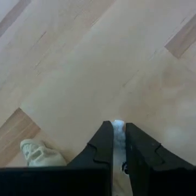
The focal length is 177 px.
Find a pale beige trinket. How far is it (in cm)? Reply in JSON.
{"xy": [39, 153], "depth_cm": 11.2}
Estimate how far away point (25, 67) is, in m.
0.121
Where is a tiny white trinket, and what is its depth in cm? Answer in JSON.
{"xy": [117, 127], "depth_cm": 9.8}
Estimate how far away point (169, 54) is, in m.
0.112
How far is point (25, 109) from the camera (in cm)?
12.1
